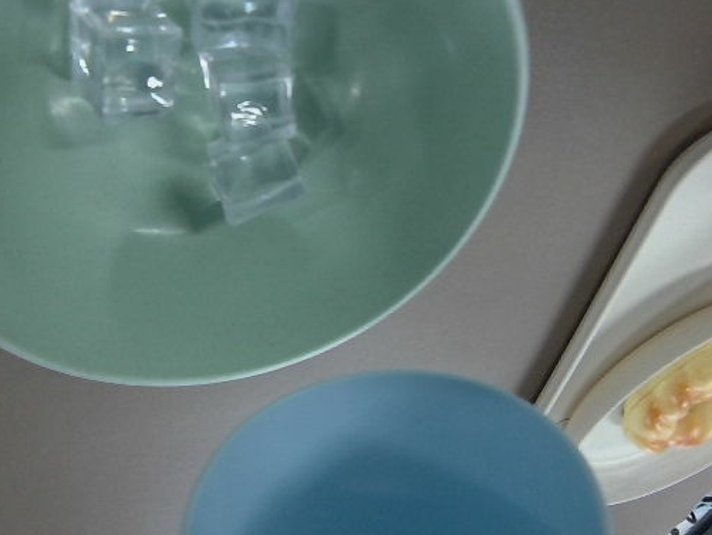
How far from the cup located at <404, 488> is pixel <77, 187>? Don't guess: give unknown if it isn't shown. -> 0.120m
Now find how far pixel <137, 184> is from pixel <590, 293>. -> 0.222m
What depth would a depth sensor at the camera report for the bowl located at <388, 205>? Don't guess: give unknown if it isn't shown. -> 0.225m
